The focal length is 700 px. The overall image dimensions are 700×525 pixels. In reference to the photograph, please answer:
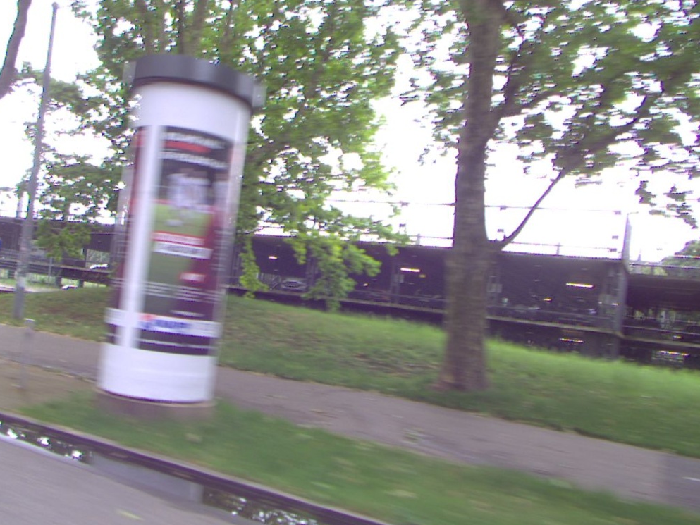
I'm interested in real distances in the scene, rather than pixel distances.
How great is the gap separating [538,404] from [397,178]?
2077cm

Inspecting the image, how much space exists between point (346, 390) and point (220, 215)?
18.3 feet

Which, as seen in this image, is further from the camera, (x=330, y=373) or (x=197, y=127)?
(x=330, y=373)

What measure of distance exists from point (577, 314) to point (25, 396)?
93.8ft

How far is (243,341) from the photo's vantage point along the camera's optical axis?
18083mm

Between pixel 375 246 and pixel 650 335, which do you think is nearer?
pixel 375 246

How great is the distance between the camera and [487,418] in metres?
11.9

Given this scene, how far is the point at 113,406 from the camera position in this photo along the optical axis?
777 centimetres

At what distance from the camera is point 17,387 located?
8.98 metres

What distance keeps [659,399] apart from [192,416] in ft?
35.7

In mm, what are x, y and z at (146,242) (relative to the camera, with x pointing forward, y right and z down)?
(7945, -2377, -221)

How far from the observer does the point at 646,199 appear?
16.4 meters

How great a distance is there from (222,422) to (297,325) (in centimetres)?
1253

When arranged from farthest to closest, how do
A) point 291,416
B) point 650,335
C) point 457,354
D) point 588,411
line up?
point 650,335 > point 457,354 > point 588,411 > point 291,416

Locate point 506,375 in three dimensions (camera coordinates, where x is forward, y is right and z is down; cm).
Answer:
(1606, 348, 248)

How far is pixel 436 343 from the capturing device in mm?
19203

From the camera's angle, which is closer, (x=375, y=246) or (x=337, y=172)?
(x=337, y=172)

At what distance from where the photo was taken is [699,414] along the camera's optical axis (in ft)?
45.2

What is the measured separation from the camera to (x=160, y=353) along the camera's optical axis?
7858 mm

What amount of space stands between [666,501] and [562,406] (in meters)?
5.08

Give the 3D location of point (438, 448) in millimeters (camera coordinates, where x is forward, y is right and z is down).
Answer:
(9020, 1117, 2309)

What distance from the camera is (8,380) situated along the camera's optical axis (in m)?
9.38

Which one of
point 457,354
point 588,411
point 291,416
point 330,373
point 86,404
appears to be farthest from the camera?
point 330,373
